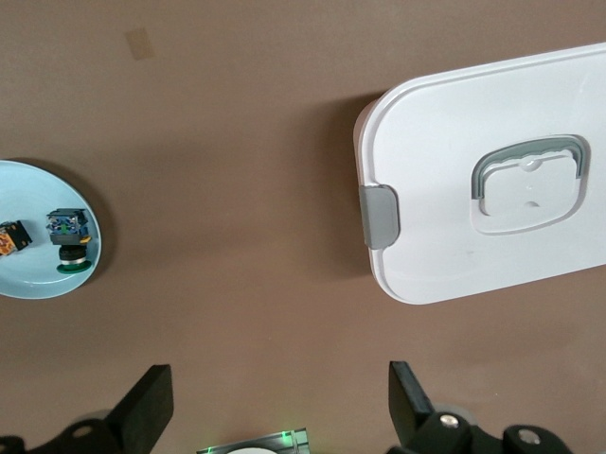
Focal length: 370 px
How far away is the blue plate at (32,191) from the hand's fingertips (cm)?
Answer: 44.9
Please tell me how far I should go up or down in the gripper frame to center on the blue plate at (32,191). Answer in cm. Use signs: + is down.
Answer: -8.6
